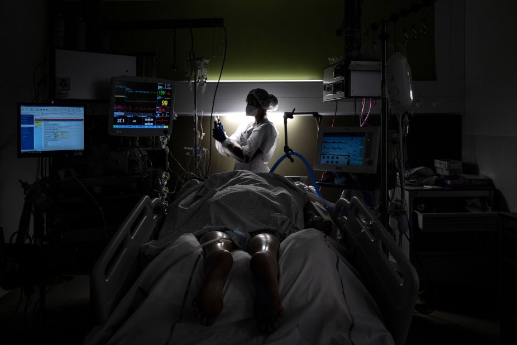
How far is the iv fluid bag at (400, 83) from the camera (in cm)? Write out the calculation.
Endpoints: (396, 52), (401, 113)
Real span: about 31.2 cm
Apparent span = sqrt((401 - 396)^2 + (113 - 52)^2) = 61 px
Focal length: about 420 px
Depth = focal length * real span / apparent span = 420 * 31.2 / 61 = 214.8 cm
